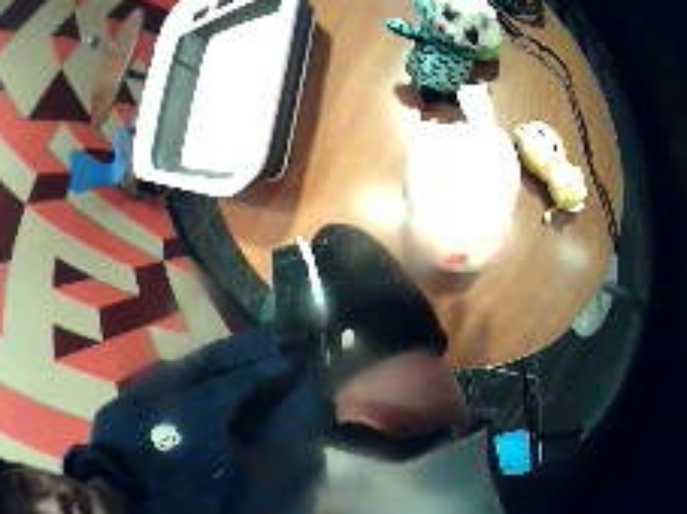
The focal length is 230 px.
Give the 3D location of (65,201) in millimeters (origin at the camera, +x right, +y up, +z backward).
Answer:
(-2120, 447, -925)

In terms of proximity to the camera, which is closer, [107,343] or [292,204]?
[292,204]

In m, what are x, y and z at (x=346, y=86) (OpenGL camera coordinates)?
(0.021, 0.228, -0.281)

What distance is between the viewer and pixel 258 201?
1.120 ft

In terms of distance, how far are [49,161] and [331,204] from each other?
2318 mm

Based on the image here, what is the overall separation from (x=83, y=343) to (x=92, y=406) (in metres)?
0.368

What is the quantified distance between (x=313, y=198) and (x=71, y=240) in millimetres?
1867

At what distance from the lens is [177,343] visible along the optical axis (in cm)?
114.0

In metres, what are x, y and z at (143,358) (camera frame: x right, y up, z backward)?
(-1.020, -0.597, -0.898)

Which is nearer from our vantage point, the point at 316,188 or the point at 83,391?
the point at 316,188

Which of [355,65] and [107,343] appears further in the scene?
[107,343]

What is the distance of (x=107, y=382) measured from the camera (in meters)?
0.645

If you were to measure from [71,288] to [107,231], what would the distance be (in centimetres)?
67.4

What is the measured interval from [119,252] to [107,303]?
51.6cm

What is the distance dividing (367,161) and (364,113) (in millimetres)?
65

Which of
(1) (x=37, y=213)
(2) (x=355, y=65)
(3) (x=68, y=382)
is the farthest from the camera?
(1) (x=37, y=213)

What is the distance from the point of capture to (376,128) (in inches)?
11.10

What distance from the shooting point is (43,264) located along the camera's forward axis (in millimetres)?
622

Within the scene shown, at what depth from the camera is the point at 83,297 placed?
785 mm

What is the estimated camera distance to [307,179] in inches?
12.50

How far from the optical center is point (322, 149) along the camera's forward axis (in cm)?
30.5

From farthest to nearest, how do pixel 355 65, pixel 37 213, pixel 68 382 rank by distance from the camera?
1. pixel 37 213
2. pixel 68 382
3. pixel 355 65

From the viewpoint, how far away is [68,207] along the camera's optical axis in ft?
3.068
